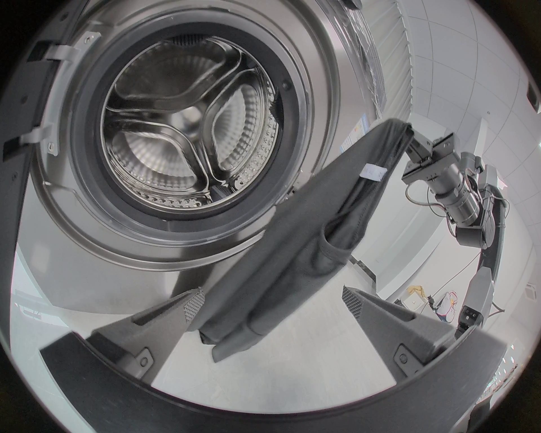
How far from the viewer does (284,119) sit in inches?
8.77

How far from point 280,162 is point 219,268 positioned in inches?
10.55

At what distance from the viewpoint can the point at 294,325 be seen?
56.4 cm

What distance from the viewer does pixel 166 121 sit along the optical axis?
0.995 ft

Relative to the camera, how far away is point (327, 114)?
21.7 centimetres

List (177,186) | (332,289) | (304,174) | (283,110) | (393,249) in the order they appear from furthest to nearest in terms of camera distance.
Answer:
(393,249)
(332,289)
(177,186)
(304,174)
(283,110)

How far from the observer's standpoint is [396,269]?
1.323 meters

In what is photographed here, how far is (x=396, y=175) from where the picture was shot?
5.887 feet

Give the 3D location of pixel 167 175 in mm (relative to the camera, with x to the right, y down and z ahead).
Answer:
(-307, -121, 376)

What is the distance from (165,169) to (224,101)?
0.265 m

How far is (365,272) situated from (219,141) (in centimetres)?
272.1

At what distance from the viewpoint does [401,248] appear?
68.86 inches

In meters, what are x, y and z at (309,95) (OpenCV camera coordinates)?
(0.061, -0.183, 0.179)

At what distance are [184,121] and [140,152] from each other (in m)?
0.148

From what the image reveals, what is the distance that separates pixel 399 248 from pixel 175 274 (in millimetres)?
2698

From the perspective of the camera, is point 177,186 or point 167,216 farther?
point 177,186

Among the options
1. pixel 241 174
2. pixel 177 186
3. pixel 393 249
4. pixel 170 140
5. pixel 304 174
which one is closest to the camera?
pixel 304 174

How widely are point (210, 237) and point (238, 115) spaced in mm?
400

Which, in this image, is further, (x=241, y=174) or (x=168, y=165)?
(x=241, y=174)

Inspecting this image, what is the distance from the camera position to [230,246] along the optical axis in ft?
0.981

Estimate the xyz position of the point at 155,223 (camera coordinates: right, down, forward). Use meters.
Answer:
(-0.181, 0.012, 0.195)

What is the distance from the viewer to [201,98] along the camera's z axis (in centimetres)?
30.7

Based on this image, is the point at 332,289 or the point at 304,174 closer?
the point at 304,174
